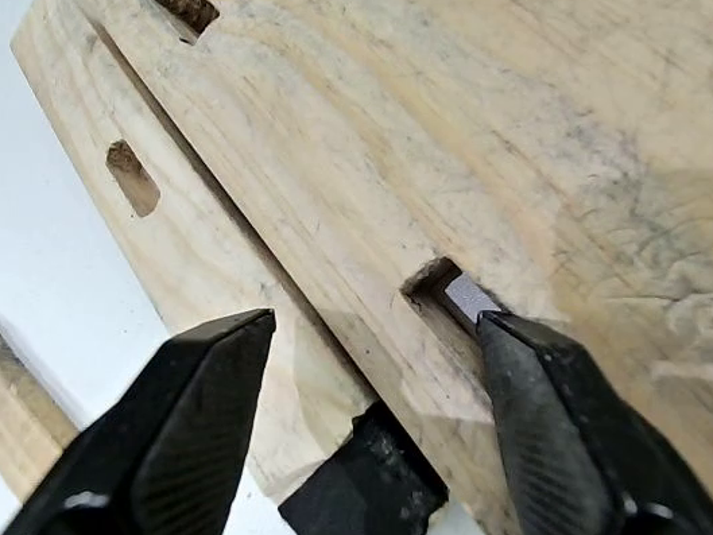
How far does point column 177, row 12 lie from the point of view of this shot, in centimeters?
16.4 cm.
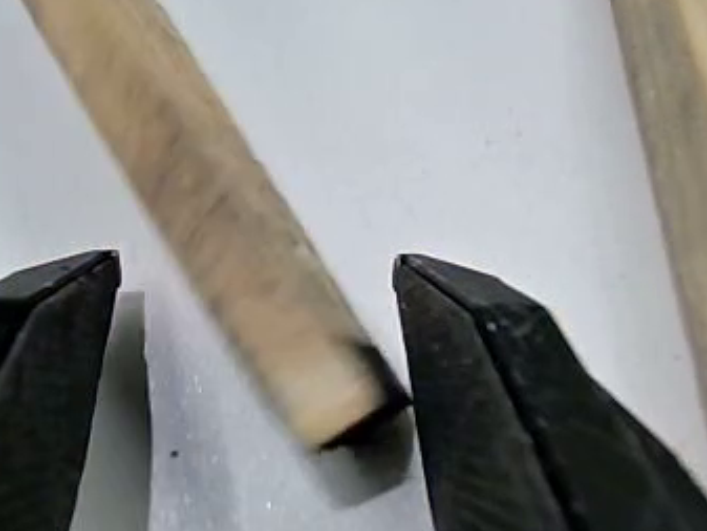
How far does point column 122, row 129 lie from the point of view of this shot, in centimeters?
10.3 cm.
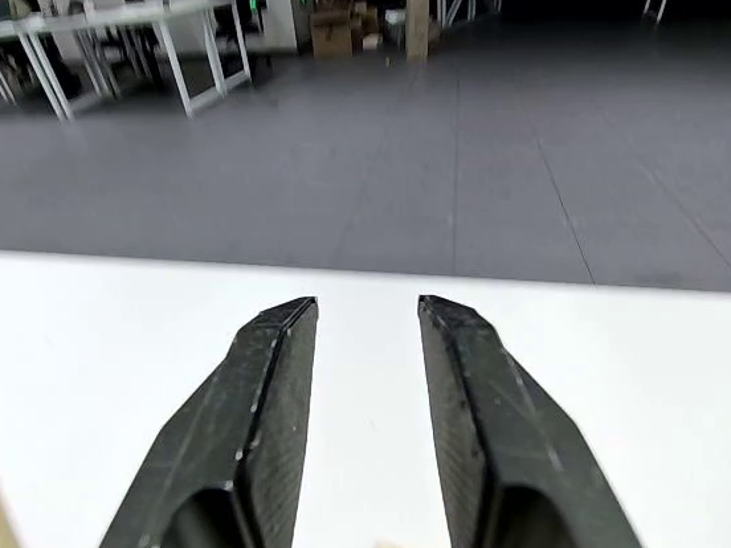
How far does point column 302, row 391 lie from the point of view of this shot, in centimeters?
8.4 cm.
